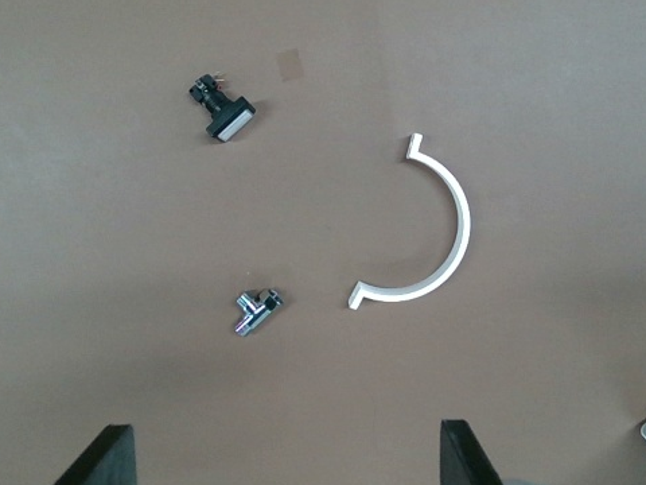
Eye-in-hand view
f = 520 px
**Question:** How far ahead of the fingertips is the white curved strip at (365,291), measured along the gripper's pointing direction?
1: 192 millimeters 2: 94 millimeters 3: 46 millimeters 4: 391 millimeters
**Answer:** 4

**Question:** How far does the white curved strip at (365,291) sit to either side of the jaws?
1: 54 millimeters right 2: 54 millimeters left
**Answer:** 1

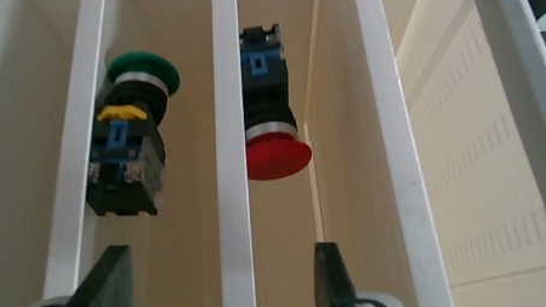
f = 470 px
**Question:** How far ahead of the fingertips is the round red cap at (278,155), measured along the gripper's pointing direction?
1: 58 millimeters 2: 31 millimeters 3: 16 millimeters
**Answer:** 1

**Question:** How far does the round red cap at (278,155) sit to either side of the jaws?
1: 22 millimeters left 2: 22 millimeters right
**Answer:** 2

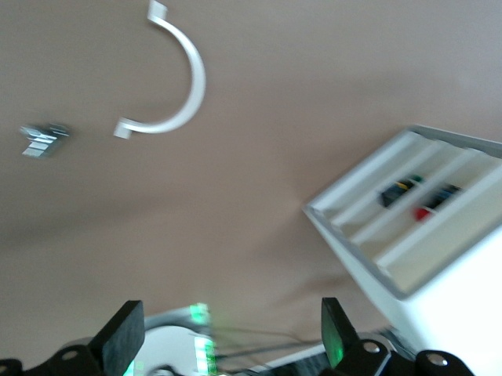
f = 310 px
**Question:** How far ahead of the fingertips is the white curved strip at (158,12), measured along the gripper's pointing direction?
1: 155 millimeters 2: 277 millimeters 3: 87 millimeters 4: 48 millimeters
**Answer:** 2

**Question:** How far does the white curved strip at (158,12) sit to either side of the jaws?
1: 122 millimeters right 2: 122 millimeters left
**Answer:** 2

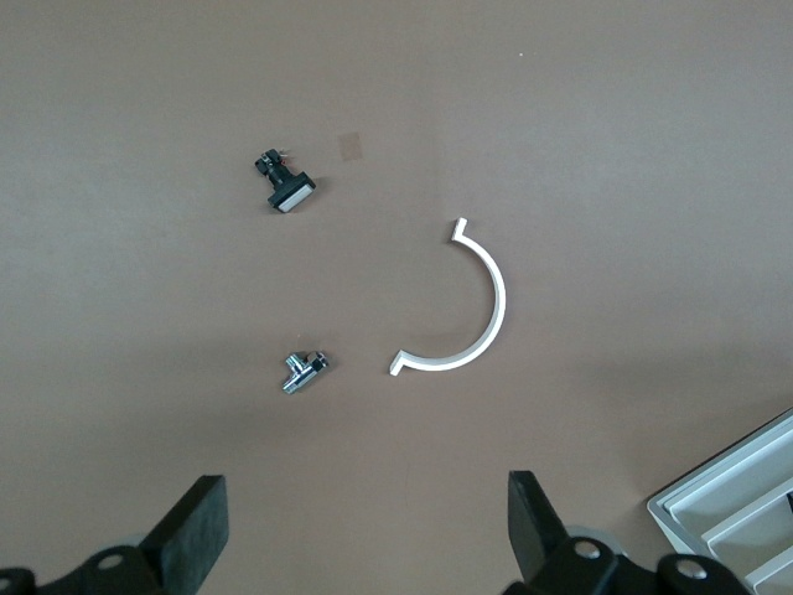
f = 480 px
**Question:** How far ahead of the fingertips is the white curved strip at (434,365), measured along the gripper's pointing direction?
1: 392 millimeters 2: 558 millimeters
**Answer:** 1

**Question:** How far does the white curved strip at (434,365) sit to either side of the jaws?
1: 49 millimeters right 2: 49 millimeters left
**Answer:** 1

